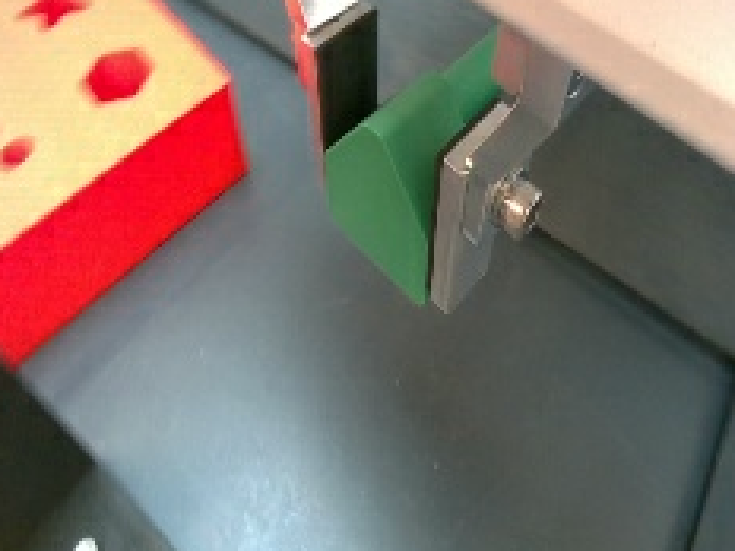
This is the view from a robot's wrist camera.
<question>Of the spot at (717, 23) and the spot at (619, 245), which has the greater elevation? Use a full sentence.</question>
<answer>The one that's higher is the spot at (717, 23).</answer>
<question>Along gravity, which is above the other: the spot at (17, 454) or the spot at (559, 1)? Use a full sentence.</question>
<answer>Of the spot at (17, 454) and the spot at (559, 1), the spot at (559, 1) is higher.</answer>
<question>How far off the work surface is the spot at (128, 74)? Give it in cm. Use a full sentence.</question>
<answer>The spot at (128, 74) is 4.1 cm above the work surface.</answer>
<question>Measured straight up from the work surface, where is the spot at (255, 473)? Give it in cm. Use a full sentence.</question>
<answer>Relative to the work surface, the height of the spot at (255, 473) is 0.0 cm.</answer>
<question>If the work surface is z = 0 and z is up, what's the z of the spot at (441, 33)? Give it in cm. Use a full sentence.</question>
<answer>Relative to the work surface, the height of the spot at (441, 33) is 4.4 cm.</answer>
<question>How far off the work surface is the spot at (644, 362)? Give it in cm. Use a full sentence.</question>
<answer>The spot at (644, 362) is 0.0 cm above the work surface.</answer>
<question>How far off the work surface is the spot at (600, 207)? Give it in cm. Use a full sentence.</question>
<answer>Relative to the work surface, the height of the spot at (600, 207) is 2.4 cm.</answer>
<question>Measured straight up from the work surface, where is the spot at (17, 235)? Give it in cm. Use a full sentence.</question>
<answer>The spot at (17, 235) is 4.9 cm above the work surface.</answer>
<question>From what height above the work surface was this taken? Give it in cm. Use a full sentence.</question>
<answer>The lens's height over the work surface is 21.2 cm.</answer>
